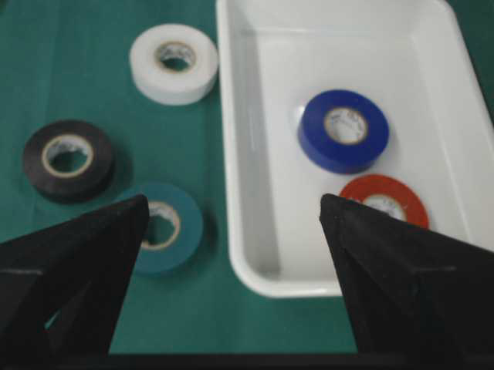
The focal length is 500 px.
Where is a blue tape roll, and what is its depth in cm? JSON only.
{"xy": [343, 129], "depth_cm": 42.8}
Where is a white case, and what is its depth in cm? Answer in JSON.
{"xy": [263, 138], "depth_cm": 42.6}
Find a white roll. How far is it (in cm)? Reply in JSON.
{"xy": [174, 62], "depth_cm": 45.3}
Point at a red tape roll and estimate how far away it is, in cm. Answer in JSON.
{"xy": [383, 200], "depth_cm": 39.1}
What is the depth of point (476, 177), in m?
0.410
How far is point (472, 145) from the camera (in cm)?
41.9
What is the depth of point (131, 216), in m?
0.135
